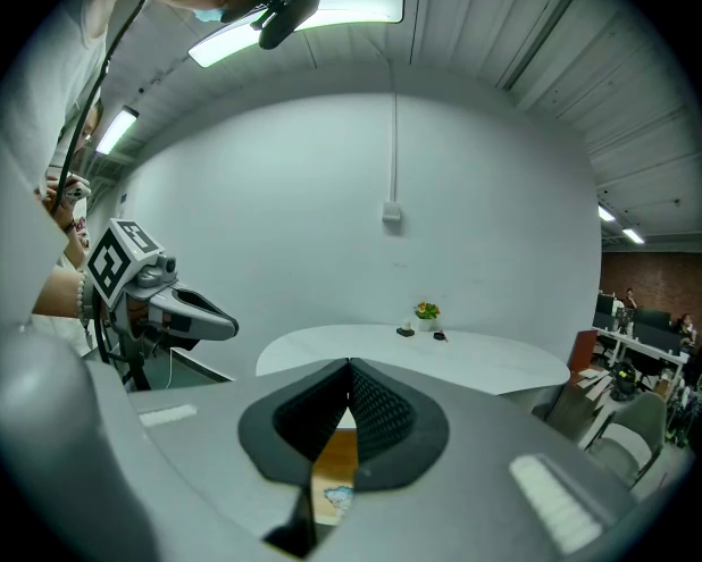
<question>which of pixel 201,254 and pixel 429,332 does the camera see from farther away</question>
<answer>Pixel 201,254</answer>
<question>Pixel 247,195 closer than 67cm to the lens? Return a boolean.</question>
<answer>False</answer>
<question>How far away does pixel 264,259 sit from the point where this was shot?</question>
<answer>93.9cm</answer>
